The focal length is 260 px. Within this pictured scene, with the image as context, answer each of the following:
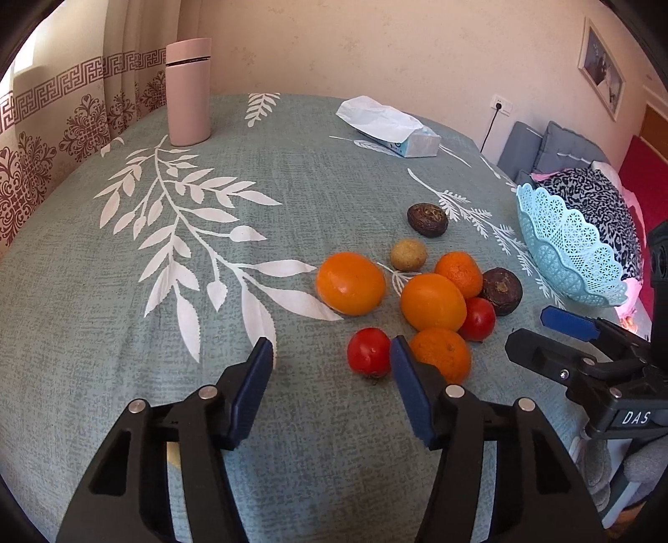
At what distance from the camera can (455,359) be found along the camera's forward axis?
114mm

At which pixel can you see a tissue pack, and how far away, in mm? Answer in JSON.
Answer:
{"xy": [411, 144], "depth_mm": 334}

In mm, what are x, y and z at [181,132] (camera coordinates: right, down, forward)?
(-209, -201, 275)

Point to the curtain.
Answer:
(63,125)

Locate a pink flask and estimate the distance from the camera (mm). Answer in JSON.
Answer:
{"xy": [188, 92], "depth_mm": 236}

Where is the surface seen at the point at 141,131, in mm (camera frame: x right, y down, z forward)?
(-325, -248, 300)

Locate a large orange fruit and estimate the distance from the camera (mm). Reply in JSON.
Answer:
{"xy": [351, 283], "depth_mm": 142}

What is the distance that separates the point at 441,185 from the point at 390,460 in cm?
32.4

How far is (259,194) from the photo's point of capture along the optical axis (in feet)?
0.741

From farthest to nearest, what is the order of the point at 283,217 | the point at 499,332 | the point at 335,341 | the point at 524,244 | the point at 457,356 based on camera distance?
1. the point at 524,244
2. the point at 283,217
3. the point at 499,332
4. the point at 335,341
5. the point at 457,356

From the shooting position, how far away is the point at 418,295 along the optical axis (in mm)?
145

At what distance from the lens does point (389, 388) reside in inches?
5.03

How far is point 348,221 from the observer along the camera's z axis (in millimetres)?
221

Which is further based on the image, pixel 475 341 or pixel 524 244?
pixel 524 244

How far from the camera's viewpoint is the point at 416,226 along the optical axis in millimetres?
226

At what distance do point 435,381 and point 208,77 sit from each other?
0.411m

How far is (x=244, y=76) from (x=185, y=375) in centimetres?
110.4

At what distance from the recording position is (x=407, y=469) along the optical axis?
0.096 meters

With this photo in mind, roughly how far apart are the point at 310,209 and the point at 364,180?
0.091 meters

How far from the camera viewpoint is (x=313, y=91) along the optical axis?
0.872 m

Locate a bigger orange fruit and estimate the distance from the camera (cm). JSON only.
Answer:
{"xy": [433, 302], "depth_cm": 14.0}

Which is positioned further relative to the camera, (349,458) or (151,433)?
(349,458)

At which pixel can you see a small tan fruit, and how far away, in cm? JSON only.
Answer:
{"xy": [408, 255], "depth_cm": 18.0}
